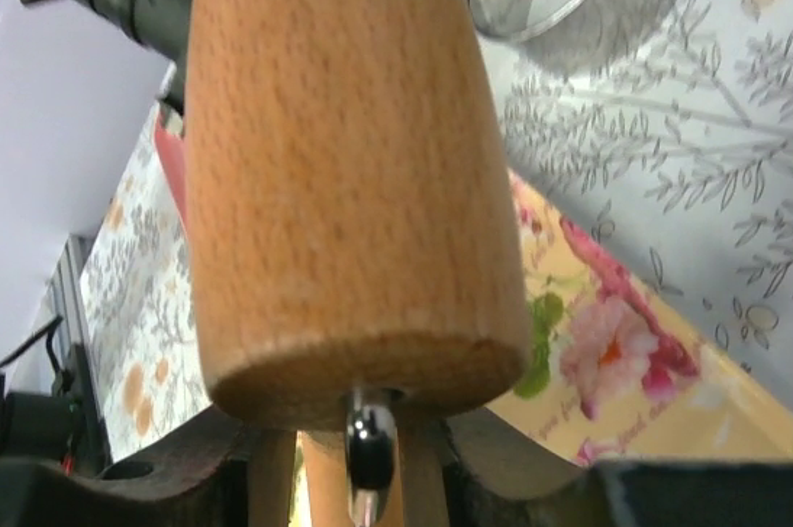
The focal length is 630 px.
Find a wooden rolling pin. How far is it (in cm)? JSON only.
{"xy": [360, 281], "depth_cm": 6.4}
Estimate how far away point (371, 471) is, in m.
0.07
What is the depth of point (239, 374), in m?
0.07
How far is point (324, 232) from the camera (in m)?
0.07
